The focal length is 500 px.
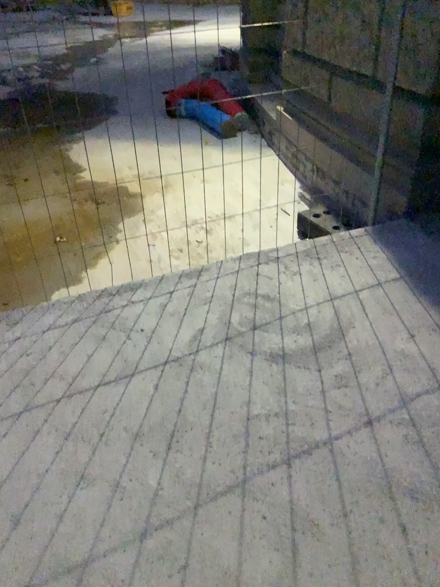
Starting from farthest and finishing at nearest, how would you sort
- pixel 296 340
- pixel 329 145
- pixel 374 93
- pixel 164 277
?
pixel 329 145 → pixel 374 93 → pixel 164 277 → pixel 296 340

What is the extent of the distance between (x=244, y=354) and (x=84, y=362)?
2.12 ft

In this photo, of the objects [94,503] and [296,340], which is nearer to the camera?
[94,503]

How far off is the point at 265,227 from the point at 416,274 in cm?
135

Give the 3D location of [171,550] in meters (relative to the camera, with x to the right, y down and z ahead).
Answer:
(-0.13, 0.70, 1.37)

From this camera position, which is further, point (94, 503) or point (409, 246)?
point (409, 246)

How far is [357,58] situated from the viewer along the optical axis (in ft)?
10.1

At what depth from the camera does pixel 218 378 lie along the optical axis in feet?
6.23

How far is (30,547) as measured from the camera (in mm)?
1406

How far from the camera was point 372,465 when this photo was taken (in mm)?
1551

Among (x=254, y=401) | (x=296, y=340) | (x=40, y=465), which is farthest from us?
(x=296, y=340)

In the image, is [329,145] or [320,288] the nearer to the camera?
[320,288]

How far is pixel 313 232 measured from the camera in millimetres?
3360

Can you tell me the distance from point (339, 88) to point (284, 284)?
68.4 inches

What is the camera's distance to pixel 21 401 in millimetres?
1864

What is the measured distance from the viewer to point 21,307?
268 centimetres

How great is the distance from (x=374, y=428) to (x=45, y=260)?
224 cm

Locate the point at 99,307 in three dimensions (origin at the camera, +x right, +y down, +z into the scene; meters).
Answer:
(-0.57, 0.07, 2.34)

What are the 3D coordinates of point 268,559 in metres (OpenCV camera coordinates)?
(0.13, 0.71, 1.34)

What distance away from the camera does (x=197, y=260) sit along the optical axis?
122 inches

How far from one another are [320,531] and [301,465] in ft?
0.70

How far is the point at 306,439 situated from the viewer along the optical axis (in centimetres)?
165

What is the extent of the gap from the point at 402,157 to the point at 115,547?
2488mm
